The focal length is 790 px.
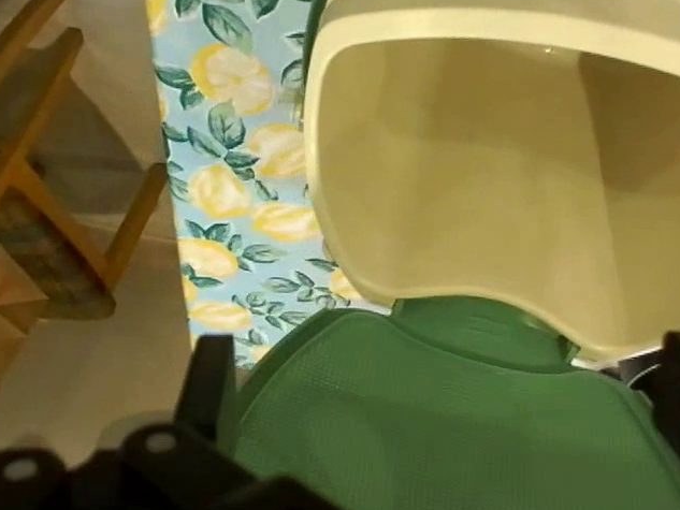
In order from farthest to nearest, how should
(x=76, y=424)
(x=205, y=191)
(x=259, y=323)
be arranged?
(x=76, y=424)
(x=259, y=323)
(x=205, y=191)

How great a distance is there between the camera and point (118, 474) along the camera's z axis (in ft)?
0.365

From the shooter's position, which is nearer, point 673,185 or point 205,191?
point 673,185

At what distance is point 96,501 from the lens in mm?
109

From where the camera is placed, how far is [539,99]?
54.5 centimetres

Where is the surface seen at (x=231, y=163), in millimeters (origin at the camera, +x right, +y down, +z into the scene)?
(-109, -92, 787)

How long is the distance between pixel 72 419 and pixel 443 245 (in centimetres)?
170.6

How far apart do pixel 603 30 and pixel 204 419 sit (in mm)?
254

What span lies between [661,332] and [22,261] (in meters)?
1.449

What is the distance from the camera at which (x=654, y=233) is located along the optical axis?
484 mm

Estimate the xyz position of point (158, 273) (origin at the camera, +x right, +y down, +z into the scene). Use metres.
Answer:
(-0.516, 0.052, 2.211)

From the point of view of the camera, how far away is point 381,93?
1.568 feet

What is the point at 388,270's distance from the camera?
0.461 m

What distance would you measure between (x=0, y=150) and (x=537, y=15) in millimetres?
1412

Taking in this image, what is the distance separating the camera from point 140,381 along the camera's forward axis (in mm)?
2025

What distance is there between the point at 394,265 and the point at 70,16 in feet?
4.672

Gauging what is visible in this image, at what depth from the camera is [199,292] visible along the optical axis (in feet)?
3.268

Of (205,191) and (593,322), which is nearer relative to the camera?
(593,322)

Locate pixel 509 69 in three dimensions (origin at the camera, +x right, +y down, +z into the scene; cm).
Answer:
(11.7, -12.9, 55.4)

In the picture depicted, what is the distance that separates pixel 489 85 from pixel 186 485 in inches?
18.76

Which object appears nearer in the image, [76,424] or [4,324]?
[4,324]

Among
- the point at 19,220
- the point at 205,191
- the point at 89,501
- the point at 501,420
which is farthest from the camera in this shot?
the point at 19,220

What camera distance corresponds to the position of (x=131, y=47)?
1.680 meters
